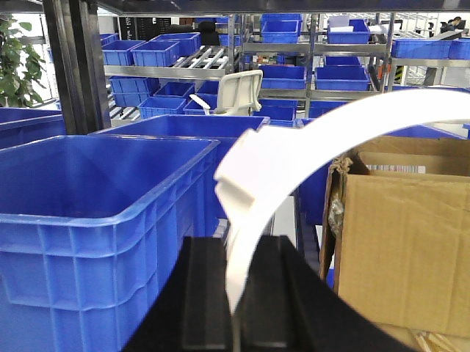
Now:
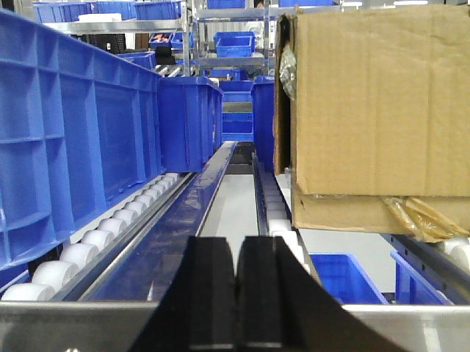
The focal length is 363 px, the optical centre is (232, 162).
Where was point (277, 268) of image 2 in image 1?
on the gripper
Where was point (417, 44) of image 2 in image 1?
[451, 214]
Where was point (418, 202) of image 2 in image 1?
[439, 336]
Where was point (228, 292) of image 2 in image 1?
on the gripper
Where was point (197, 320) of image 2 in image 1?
on the gripper
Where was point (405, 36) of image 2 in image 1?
[440, 206]
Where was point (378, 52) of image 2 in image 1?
[416, 216]
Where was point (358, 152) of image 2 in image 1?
[391, 292]
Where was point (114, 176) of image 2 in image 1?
hidden
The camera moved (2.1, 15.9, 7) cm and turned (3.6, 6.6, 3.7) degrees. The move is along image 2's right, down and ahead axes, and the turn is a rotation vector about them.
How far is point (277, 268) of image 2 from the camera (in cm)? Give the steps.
Match in image 1: it moves with the camera, so can't triangulate
Depth by eye ≈ 9.5 cm
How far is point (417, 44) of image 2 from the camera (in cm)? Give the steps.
Match in image 1: (451, 214)
Lens distortion: small
Without the rotation = (451, 214) rotated by (-3.6, -6.6, -3.7) degrees = (403, 221)
Parallax in y = 221 - 44 = 177 px
Pixels from centre = 221 - 162 = 59 px
Depth = (focal length × move down - pixels from centre × move ahead) / parallax = (363 × 15.9 - 59 × 7) / 177 = (5771.7 - 413) / 177 = 5358.7 / 177 = 30.3 cm
